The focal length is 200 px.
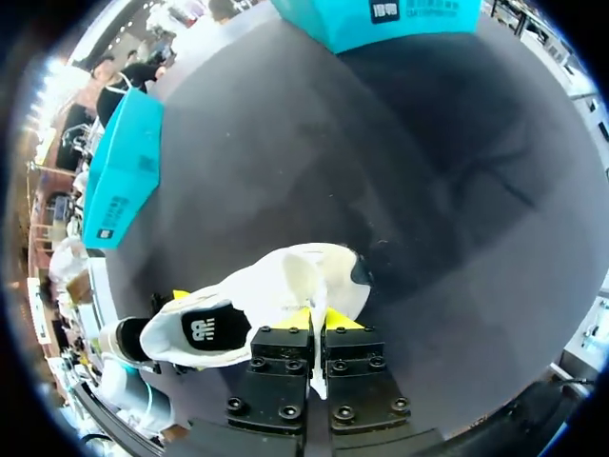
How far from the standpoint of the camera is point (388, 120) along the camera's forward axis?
0.664ft

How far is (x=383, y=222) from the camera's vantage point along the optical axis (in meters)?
0.200

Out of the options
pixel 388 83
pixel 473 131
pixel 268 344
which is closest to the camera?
pixel 268 344

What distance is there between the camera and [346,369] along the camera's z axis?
64 millimetres

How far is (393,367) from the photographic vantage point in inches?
7.27

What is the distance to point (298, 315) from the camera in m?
0.103

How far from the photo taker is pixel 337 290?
0.132 metres

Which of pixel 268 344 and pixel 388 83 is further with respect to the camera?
pixel 388 83

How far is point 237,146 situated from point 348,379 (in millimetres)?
300

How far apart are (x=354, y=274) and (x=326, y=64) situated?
0.306m

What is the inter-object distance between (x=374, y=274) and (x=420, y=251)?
0.054m

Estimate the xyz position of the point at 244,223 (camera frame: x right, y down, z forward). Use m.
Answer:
(-0.095, -0.014, 0.245)

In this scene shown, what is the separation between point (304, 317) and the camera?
3.98 inches

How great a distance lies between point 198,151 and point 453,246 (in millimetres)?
399

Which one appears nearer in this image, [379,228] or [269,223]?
[379,228]

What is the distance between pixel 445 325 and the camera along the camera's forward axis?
17.3cm

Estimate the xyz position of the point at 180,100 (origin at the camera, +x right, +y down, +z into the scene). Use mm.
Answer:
(-350, -339, 331)

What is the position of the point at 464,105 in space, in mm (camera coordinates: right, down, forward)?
(198, -175, 173)

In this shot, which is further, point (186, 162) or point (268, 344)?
point (186, 162)

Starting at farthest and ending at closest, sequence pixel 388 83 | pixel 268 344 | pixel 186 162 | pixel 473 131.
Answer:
pixel 186 162
pixel 388 83
pixel 473 131
pixel 268 344

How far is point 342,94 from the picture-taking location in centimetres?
21.9

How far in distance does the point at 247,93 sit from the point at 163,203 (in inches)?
10.24

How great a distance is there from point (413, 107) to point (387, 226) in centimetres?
15.9
